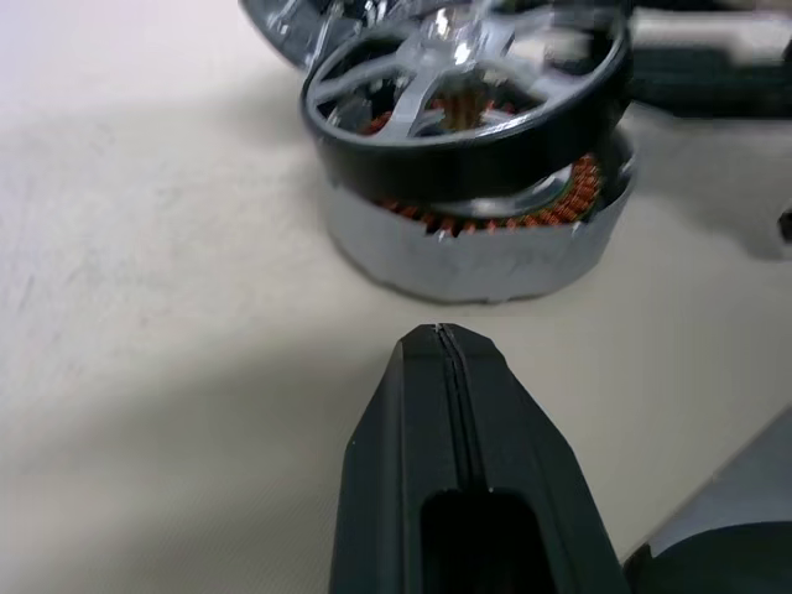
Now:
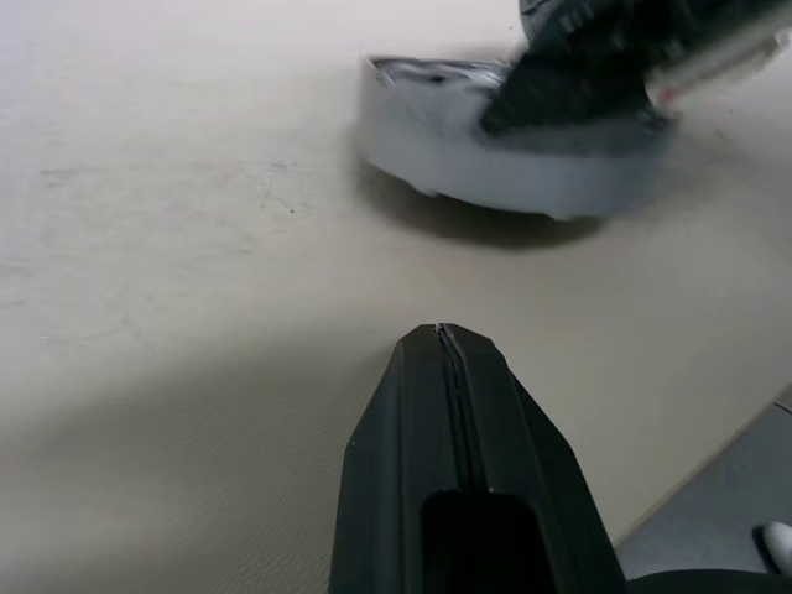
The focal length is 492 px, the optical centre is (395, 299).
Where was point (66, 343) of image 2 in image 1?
[212, 343]
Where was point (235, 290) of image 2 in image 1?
[342, 289]
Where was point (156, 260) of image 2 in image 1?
[269, 267]
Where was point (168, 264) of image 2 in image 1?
[281, 270]
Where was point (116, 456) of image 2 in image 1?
[274, 433]
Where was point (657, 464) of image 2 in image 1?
[728, 423]
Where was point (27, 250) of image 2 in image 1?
[162, 265]
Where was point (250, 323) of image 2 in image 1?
[360, 318]
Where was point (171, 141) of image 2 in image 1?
[259, 157]
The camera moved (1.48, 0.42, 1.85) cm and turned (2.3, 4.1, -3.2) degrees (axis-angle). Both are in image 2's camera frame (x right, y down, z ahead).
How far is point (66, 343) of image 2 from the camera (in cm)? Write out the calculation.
Match in image 1: (212, 343)
Lens distortion: small
With the camera's turn undone = (212, 343) rotated by (-2.3, -4.1, 3.2) degrees = (167, 353)
Parallax in x = 167 - 66 = 101 px
Pixels from centre = 167 - 395 = -228 px
Depth = (focal length * move right - pixels from centre * move ahead) / parallax = (492 * 1.48 - (-228) * 1.85) / 101 = (728.16 - (-421.8)) / 101 = 1149.96 / 101 = 11.4 cm
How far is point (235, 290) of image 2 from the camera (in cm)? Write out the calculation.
Match in image 1: (342, 289)
Lens distortion: small
With the camera's turn undone = (342, 289) rotated by (-2.3, -4.1, 3.2) degrees = (306, 305)
Parallax in x = 306 - 235 = 71 px
Pixels from centre = 306 - 395 = -89 px
Depth = (focal length * move right - pixels from centre * move ahead) / parallax = (492 * 1.48 - (-89) * 1.85) / 71 = (728.16 - (-164.65)) / 71 = 892.81 / 71 = 12.6 cm
